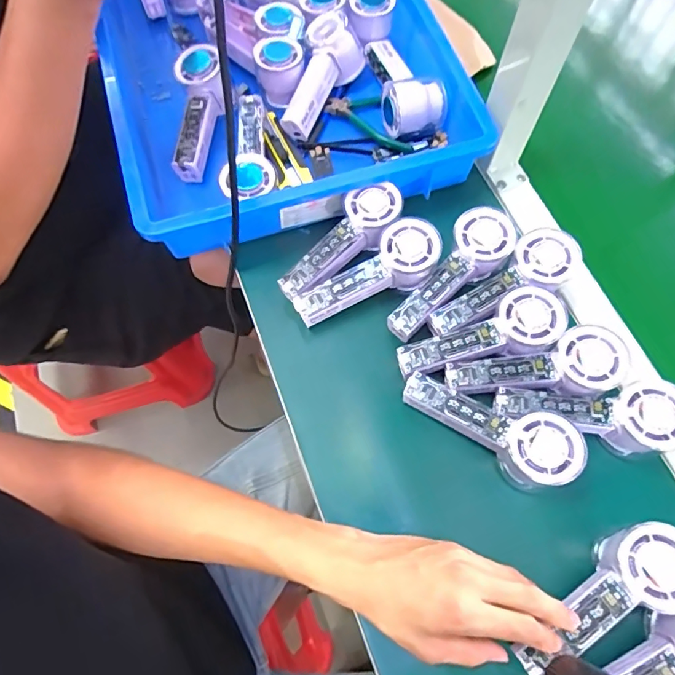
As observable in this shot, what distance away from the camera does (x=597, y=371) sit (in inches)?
16.07

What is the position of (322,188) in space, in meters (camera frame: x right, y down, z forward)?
(-0.015, -0.144, 0.470)

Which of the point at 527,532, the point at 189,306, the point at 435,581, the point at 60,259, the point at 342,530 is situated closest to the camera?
the point at 435,581

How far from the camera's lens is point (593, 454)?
1.413 ft

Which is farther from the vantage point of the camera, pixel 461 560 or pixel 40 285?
pixel 40 285

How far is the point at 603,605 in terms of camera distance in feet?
1.169

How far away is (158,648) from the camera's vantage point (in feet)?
1.208

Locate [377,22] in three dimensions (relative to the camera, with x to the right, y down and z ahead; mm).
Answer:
(49, -382, 590)

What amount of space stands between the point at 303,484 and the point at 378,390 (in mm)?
185

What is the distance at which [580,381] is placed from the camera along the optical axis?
410mm

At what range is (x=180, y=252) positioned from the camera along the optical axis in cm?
50.5

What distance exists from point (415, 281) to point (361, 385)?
0.375 ft

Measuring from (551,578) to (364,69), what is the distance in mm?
589

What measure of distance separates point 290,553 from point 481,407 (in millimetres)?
195

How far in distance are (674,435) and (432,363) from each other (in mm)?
196

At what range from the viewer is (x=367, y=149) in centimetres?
57.0

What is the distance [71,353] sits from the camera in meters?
0.736

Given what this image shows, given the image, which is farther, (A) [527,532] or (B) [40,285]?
(B) [40,285]

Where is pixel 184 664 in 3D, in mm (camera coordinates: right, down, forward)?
(-126, 269, 400)

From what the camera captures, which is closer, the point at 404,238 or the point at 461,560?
the point at 461,560

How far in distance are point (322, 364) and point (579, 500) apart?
0.258m

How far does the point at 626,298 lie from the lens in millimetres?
1071

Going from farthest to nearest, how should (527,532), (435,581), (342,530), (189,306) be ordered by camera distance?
(189,306) > (527,532) > (342,530) > (435,581)
